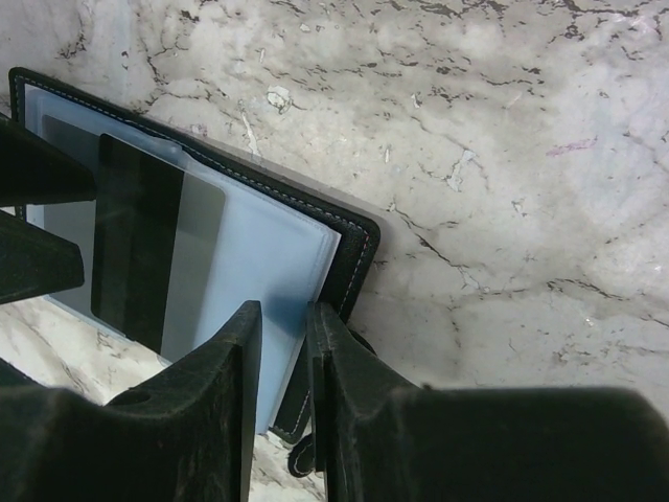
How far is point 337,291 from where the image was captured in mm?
149

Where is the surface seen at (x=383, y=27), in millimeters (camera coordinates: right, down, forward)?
(13, -60, 122)

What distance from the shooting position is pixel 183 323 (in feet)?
0.58

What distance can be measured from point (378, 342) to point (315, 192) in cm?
5.7

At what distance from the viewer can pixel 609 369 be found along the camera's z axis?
136 mm

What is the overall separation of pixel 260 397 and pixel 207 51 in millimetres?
125

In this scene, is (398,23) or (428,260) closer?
(398,23)

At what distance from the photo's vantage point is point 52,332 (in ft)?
0.78

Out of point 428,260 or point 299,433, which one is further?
point 299,433

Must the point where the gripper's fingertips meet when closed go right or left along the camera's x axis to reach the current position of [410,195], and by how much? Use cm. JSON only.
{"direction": "right", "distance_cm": 3.8}

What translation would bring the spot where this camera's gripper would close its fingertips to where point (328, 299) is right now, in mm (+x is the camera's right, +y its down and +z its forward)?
(14, -3, 3)

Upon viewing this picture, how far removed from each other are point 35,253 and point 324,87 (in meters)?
0.10

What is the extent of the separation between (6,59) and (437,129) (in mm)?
172

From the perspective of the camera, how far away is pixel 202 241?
0.526 feet

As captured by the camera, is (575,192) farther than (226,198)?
No

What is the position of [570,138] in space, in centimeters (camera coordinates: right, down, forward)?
(5.9, -2.8, 11.7)

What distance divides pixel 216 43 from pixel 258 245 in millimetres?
65

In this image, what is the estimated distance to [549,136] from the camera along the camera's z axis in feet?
0.39

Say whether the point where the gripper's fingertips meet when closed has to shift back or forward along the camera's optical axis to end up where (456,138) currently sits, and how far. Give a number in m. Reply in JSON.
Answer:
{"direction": "back", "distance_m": 0.022}

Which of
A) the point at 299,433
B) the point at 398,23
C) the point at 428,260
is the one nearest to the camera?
the point at 398,23

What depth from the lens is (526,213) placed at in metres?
0.13

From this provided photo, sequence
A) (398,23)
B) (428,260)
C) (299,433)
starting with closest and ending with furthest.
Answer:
1. (398,23)
2. (428,260)
3. (299,433)

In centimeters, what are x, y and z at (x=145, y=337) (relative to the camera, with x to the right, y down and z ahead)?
(-8.1, 3.7, 19.0)

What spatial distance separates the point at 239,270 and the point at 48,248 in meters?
0.06

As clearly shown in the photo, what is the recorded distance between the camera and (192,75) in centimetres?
14.7

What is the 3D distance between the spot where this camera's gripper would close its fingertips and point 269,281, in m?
0.01

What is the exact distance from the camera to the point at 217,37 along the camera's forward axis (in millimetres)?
139
